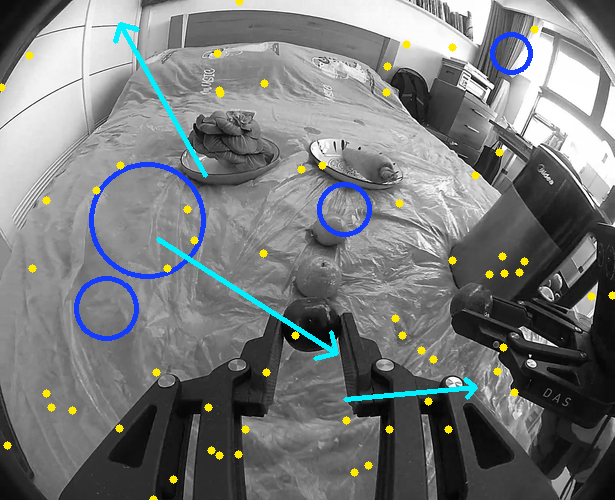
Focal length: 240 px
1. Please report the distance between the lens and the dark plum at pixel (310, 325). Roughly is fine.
Around 4 inches.
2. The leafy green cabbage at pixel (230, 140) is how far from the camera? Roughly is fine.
Around 12 inches.
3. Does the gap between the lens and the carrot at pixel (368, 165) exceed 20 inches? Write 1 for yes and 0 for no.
0
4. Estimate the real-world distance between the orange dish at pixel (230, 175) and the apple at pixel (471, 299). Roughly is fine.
Around 13 inches.
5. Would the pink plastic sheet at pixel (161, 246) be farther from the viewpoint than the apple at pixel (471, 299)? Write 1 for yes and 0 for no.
1
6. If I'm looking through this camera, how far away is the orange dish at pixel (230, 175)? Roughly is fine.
Around 12 inches.
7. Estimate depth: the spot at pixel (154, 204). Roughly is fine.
Around 10 inches.
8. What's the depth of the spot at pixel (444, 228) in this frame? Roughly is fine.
Around 14 inches.
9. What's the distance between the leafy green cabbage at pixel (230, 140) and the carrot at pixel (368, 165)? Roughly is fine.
Around 9 inches.
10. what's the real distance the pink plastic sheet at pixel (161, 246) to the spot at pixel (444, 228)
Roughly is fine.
Around 16 inches.
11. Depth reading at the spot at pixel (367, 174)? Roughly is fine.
Around 14 inches.
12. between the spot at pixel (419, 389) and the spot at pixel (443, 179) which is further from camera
The spot at pixel (443, 179).
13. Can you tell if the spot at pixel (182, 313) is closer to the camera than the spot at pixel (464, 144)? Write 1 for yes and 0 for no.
1
